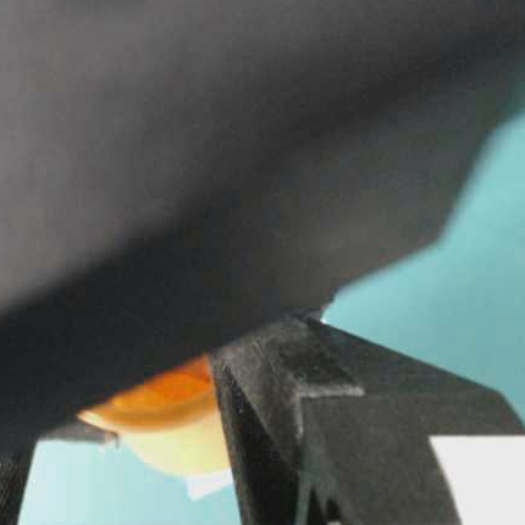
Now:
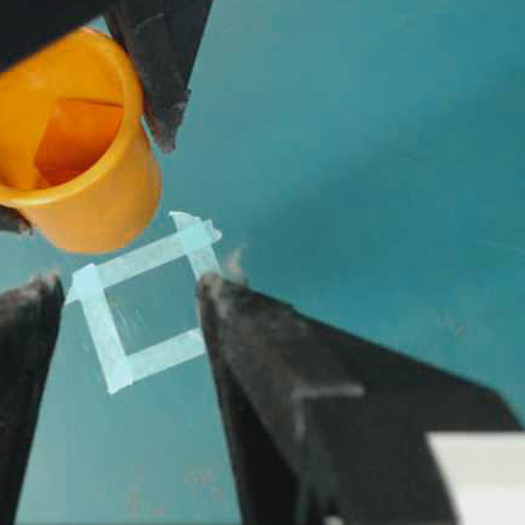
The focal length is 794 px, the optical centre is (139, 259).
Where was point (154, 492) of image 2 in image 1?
out of view
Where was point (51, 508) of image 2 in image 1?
out of view
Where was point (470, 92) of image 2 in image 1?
out of view
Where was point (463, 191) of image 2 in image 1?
out of view
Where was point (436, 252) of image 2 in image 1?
out of view
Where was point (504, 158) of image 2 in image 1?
out of view
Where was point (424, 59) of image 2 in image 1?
out of view
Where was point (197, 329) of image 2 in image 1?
hidden
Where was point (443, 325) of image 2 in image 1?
out of view
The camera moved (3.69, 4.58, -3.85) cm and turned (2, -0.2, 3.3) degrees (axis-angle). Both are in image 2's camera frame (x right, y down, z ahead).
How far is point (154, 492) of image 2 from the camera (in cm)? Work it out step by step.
In image 1: out of view, so can't triangulate
Depth ≈ 32.5 cm
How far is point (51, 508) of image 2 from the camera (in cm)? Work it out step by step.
In image 1: out of view, so can't triangulate
Depth ≈ 33.3 cm
